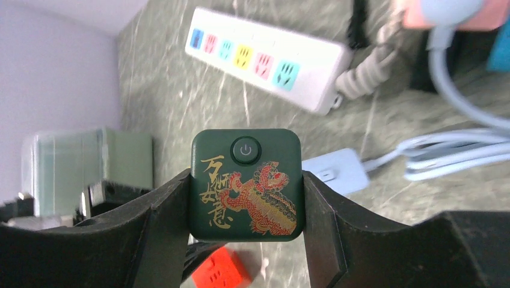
Suppose the dark green cube plug slid a tiny bit right within the picture. Would its on-screen distance from the light-blue power strip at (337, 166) grow?
=> no
If the camera turned away from the light-blue power strip by mistake, from which edge of the view would the light-blue power strip leave, left or right?
=> right
